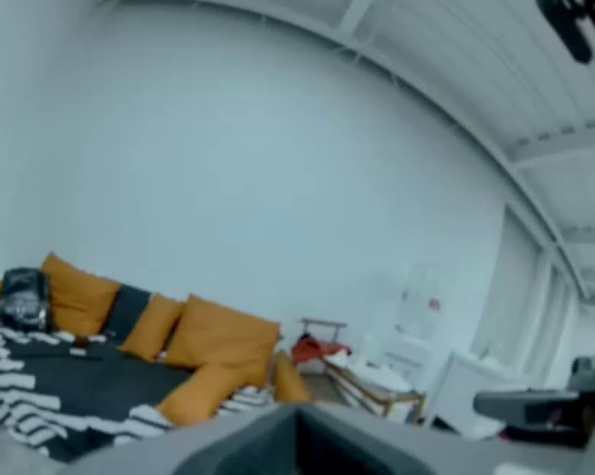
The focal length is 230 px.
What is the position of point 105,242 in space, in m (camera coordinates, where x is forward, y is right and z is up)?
(1.082, -1.091, 0.023)

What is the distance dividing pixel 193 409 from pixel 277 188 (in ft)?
3.87

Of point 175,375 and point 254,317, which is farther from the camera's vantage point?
point 254,317

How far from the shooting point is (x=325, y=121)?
1.49 m

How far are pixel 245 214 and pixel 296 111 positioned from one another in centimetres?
75.5

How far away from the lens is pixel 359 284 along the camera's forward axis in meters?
1.42

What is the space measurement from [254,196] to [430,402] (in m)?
2.26

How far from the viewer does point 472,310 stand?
5.461 feet

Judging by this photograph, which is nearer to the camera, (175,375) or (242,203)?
(175,375)

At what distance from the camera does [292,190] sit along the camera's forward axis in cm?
137.9

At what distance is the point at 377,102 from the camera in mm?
1619

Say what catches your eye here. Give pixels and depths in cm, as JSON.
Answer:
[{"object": "cushion", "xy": [205, 393], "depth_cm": 63.8}]

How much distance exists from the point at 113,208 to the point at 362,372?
1.58 metres

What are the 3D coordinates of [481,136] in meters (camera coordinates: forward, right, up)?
(1.691, 1.592, 0.975)

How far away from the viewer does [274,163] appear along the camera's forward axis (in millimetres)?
1372

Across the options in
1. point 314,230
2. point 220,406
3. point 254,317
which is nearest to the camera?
point 220,406

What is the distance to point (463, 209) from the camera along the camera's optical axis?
66.89 inches

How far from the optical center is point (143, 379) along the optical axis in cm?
69.6
